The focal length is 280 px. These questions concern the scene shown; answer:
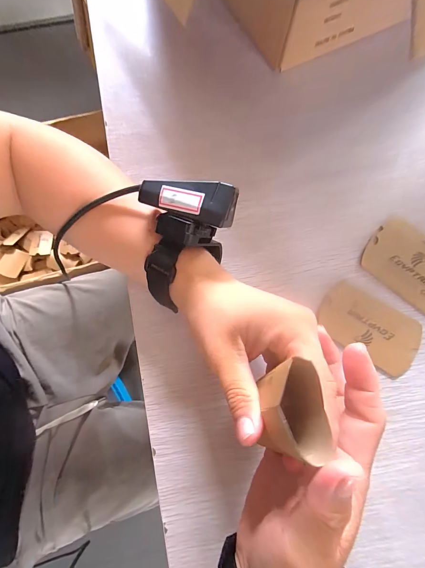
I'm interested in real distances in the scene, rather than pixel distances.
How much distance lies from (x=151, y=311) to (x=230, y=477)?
0.17 meters

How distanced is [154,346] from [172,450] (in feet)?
0.32

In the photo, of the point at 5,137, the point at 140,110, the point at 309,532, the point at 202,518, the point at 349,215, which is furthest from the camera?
the point at 140,110

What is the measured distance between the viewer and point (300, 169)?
343mm

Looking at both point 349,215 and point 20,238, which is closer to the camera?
point 349,215

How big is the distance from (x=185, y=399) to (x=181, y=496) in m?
0.08

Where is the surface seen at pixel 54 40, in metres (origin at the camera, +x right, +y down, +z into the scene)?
(-0.818, -1.206, 1.532)

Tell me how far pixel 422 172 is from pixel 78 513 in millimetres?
618

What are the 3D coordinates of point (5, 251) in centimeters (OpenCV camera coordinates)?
(-57.6, -8.3, 74.1)

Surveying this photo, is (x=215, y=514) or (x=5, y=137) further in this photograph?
(x=5, y=137)

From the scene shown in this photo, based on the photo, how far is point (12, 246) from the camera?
0.74 m

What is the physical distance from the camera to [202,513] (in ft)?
0.72

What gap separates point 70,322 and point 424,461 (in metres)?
0.49

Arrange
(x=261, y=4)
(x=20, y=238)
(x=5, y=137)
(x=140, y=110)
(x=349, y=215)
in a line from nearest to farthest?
1. (x=5, y=137)
2. (x=349, y=215)
3. (x=140, y=110)
4. (x=261, y=4)
5. (x=20, y=238)

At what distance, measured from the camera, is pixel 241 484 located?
0.23 m

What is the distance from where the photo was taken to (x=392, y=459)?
0.24 m

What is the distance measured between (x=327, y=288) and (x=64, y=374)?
42.4cm

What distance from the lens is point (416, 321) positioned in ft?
0.94

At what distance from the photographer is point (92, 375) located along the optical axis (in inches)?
18.50

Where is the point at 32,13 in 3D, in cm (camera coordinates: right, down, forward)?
(-79.3, -114.9, 131.9)

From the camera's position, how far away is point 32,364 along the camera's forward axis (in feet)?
1.35

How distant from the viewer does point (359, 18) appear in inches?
14.87

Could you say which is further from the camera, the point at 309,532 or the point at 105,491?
the point at 105,491
